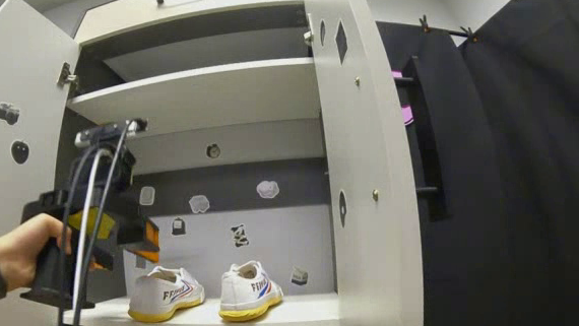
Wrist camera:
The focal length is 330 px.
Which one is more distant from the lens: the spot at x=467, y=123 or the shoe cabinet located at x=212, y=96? The spot at x=467, y=123
